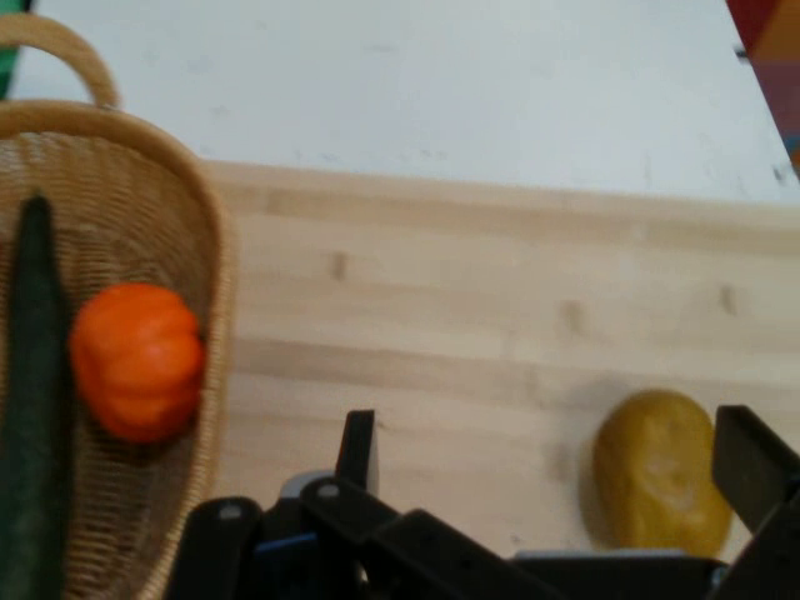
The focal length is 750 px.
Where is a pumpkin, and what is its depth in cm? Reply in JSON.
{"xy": [134, 343], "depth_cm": 36.9}
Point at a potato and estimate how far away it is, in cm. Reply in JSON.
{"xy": [663, 500], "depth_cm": 36.2}
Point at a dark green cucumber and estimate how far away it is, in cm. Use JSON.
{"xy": [38, 406], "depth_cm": 38.2}
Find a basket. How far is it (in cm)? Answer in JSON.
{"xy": [140, 218], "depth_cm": 48.4}
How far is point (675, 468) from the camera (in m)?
0.37
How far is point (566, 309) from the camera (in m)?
0.48
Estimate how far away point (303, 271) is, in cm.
49.3
